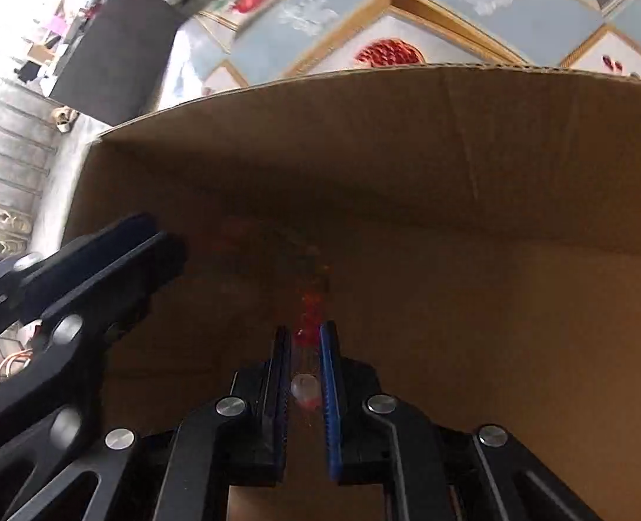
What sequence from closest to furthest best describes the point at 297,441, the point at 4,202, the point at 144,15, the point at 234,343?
the point at 297,441, the point at 234,343, the point at 144,15, the point at 4,202

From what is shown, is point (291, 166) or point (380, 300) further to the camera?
point (380, 300)

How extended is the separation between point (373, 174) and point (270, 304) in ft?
0.357

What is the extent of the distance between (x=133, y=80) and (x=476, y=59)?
1426mm

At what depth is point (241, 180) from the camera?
15.3 cm

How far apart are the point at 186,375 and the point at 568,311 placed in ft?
0.659

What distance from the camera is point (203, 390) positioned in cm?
20.4

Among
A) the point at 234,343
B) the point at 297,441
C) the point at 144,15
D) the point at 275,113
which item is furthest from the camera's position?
the point at 144,15

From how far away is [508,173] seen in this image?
0.091m

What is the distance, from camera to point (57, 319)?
7.9 cm

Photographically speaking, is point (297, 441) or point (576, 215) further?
point (297, 441)

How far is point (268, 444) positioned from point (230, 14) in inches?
14.29

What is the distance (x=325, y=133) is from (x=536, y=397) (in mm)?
139

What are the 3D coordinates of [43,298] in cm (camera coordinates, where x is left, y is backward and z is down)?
(8.8, -9.0, 1.3)

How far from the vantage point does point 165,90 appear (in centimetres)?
31.1

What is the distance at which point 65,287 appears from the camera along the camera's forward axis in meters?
0.096

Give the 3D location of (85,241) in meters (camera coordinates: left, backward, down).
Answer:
(0.078, -0.102, -0.006)

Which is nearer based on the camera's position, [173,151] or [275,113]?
[275,113]

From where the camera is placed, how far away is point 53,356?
0.222 feet

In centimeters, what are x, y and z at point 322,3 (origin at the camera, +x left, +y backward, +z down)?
(-0.4, -23.5, -20.4)

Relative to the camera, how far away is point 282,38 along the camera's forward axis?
24.7 centimetres

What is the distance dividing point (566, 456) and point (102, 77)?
5.035 feet

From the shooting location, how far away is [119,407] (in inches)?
6.07
